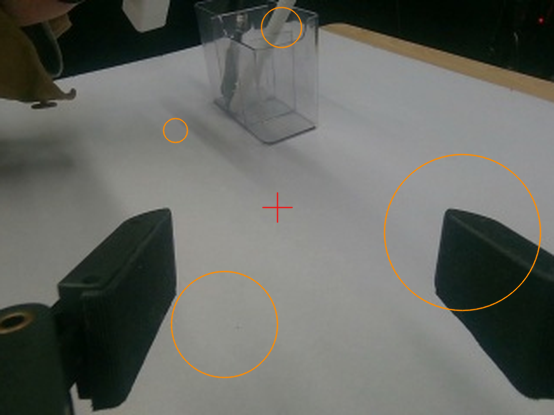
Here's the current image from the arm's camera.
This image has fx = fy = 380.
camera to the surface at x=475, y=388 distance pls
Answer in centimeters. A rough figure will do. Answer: The camera is 17 cm from the surface at x=475, y=388.
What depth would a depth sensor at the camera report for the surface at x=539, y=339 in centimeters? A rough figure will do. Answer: Roughly 6 cm.
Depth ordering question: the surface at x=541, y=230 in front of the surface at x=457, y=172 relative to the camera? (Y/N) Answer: Y
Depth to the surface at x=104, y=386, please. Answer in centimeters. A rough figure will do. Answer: Roughly 7 cm from the viewpoint.
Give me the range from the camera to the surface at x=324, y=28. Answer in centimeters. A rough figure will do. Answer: I'd say 66 cm.
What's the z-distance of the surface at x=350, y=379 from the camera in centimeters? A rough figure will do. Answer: 18 cm from the camera.
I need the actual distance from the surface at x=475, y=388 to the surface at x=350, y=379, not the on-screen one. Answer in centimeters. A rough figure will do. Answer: They're about 6 cm apart.
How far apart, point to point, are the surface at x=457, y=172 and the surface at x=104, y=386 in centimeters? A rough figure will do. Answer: Looks like 30 cm.
